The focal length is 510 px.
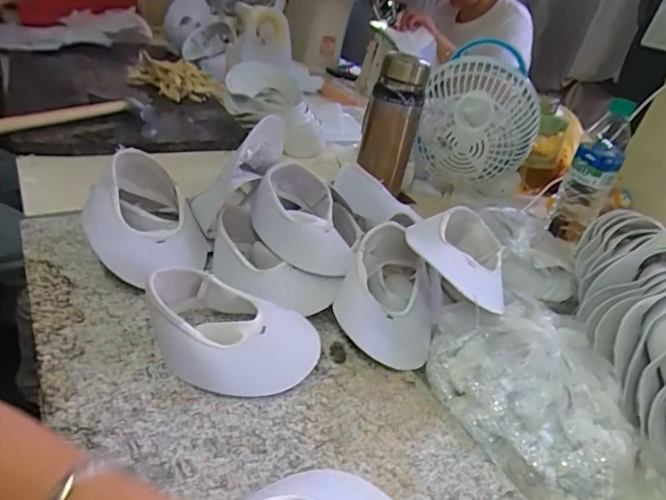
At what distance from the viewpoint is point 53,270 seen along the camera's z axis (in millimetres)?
528

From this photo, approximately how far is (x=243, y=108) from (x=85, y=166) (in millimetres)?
275

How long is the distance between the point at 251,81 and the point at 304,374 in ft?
2.445

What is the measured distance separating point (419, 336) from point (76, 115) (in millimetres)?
684

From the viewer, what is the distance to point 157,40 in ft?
4.857

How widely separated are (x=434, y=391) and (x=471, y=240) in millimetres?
191

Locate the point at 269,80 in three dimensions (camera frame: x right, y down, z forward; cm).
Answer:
(-12.1, -32.4, 98.1)

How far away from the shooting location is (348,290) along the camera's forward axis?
0.521 metres

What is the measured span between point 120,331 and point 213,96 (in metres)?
0.721

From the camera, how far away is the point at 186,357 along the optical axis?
1.412ft

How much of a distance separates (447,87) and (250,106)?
0.334m

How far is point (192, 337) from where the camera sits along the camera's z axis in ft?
1.412

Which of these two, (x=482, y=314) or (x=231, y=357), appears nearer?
(x=231, y=357)

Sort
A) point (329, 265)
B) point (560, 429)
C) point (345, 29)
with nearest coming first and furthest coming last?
point (560, 429) → point (329, 265) → point (345, 29)

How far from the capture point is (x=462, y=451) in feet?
1.357

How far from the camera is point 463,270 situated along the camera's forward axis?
49.4 cm

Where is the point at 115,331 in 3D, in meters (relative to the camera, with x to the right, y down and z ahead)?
(-0.197, 0.074, 0.466)

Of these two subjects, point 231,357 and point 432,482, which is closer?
point 432,482

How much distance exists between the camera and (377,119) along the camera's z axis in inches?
30.30

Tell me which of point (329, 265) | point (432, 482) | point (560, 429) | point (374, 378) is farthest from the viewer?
point (329, 265)

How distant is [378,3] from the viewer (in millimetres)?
1346

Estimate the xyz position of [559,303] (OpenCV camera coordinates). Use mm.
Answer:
(259, 61, 589)

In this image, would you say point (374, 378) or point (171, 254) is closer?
point (374, 378)
